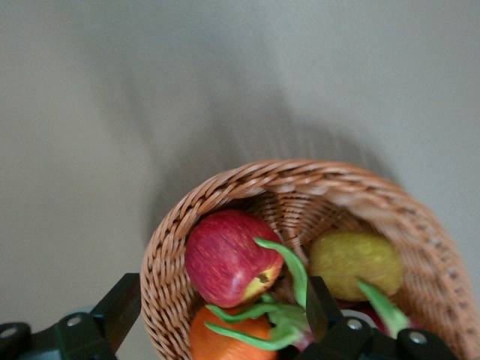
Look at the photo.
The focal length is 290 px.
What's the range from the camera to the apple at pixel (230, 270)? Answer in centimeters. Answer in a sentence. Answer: The camera is 19.6 cm from the apple at pixel (230, 270).
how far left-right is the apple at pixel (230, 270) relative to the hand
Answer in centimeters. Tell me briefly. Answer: Roughly 0.2 cm to the right.
